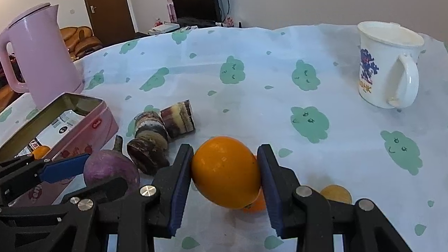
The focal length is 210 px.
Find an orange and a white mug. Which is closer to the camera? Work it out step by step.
Orange: pixel (225, 176), depth ~ 9.8 cm
White mug: pixel (385, 67), depth ~ 20.0 cm
Compare the depths: 9.8 < 20.0
Answer: orange
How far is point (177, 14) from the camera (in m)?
2.218
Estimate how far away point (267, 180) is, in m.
0.092
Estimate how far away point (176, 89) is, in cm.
34.5
